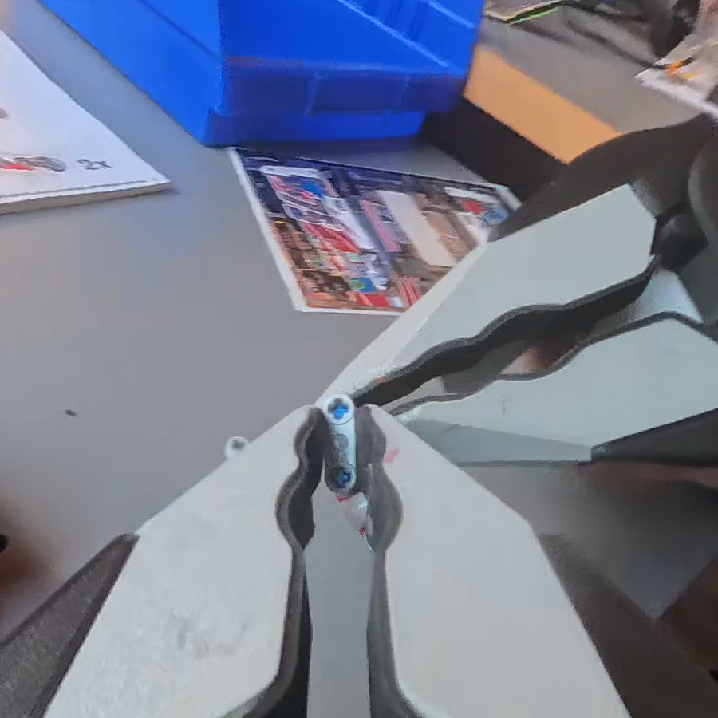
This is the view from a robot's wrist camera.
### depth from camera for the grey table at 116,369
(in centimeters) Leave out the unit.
23.4

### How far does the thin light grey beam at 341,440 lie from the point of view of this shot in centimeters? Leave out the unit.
13.7

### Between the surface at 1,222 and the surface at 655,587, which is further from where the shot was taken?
surface at 1,222

